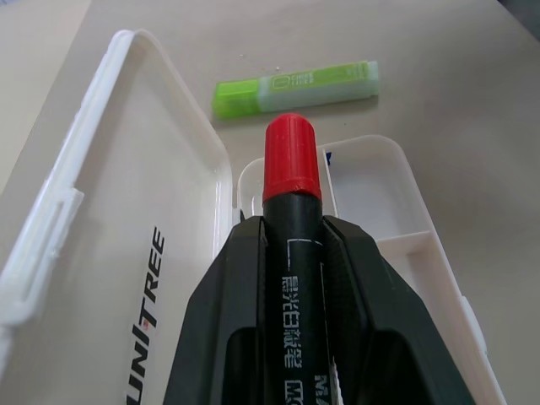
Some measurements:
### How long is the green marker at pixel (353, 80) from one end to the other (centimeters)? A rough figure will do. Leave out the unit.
12

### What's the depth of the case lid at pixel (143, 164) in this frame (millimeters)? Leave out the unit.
131

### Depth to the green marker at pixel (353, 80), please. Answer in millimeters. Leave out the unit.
214

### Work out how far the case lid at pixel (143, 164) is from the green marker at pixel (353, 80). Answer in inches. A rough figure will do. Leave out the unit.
6

